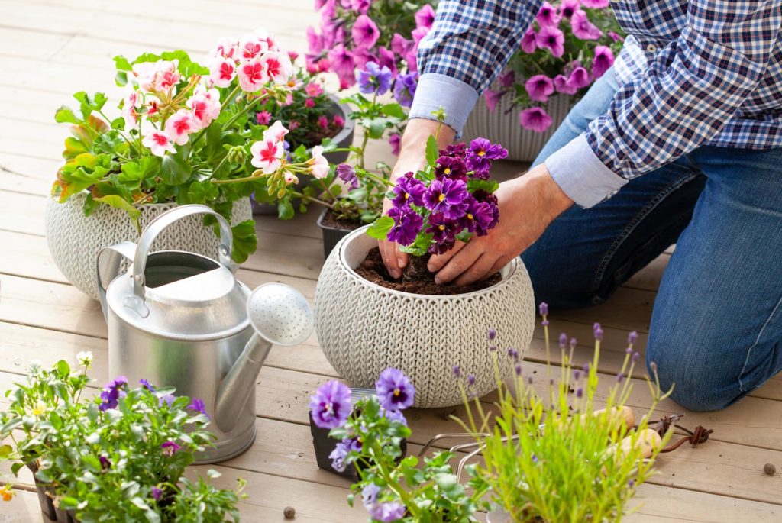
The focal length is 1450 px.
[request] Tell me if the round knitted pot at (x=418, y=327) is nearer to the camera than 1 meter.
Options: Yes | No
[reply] No
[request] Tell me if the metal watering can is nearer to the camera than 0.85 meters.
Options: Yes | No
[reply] No
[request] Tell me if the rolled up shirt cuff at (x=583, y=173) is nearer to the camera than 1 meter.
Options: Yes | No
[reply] No
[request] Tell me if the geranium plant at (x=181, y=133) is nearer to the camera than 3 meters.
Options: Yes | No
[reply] Yes
